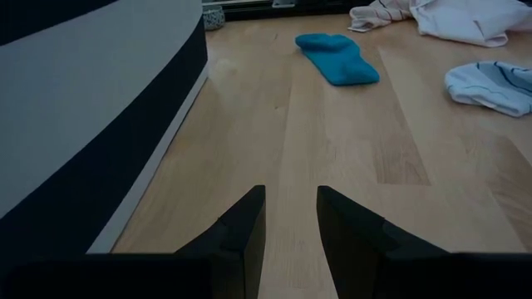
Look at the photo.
What move in the plane normal to the approach direction makes the tool tip face the cloth at (490, 84) head-on? No need to be exact.
Answer: Right by 234 mm and up by 27 mm
How far is the cloth at (490, 84) from me, looking through this camera? No need to be exact.
Answer: Around 293 mm
